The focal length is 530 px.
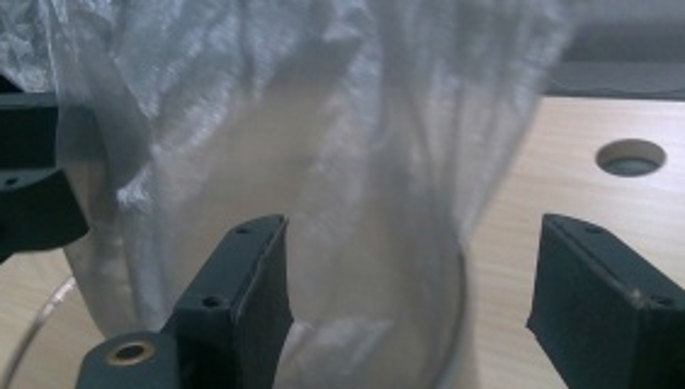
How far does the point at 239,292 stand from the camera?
0.247 ft

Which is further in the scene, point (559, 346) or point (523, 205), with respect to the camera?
point (523, 205)

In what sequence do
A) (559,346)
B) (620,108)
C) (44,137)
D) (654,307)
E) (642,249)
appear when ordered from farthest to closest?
1. (620,108)
2. (642,249)
3. (44,137)
4. (559,346)
5. (654,307)

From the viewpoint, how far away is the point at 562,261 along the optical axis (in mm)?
90

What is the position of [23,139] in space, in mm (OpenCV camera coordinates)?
(-97, -17, 165)

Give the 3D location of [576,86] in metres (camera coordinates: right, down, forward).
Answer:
(0.771, -0.355, 1.716)

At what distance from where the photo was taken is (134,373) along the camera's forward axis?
63 mm

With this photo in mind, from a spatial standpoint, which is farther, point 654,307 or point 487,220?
point 487,220

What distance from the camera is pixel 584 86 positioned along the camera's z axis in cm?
170.4

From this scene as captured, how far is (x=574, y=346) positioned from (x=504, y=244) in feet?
0.983

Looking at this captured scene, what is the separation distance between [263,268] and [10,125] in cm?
11.9

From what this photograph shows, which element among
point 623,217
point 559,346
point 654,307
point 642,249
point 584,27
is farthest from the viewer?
point 584,27

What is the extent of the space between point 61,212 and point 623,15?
7.443 ft

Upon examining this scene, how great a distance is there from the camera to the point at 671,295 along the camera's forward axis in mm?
69

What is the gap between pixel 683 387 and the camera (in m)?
0.067

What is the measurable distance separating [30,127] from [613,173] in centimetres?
38.9

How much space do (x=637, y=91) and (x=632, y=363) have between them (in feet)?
5.873

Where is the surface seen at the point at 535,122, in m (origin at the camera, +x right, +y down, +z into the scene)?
(0.177, -0.065, 0.479)

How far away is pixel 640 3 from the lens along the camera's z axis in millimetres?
2024

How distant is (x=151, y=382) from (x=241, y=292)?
0.72 inches

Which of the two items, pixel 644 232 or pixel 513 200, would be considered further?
pixel 513 200

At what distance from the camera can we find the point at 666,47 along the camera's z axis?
1736 millimetres

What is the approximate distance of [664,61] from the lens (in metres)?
1.677
